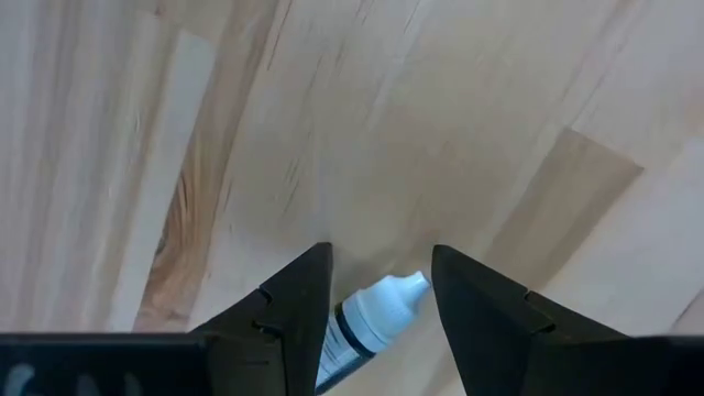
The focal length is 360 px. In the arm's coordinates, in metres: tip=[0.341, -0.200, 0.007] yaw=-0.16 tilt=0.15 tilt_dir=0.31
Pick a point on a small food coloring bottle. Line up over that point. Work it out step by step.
Small food coloring bottle: at (369, 323)
Where the gripper would land: (385, 258)
Error right in the image ≈ -0.006 m
Error up in the image ≈ -0.018 m
Image right, in the arm's axes = (cos(yaw), sin(yaw)) = (cos(-0.16), sin(-0.16)) = (0.987, -0.159)
Image up, in the arm's axes = (-sin(yaw), cos(yaw)) = (0.159, 0.987)
Move = error right * image right + error up * image up = -0.006 * (0.987, -0.159) + (-0.018) * (0.159, 0.987) = (-0.009, -0.017) m
Goal = tip + move = (0.341, -0.200) + (-0.009, -0.017) = (0.332, -0.217) m
Length of the move = sqrt((-0.009)^2 + (-0.017)^2) = 0.019 m
Lined up already (within 0.02 m)? 0.019 < 0.02, so yes
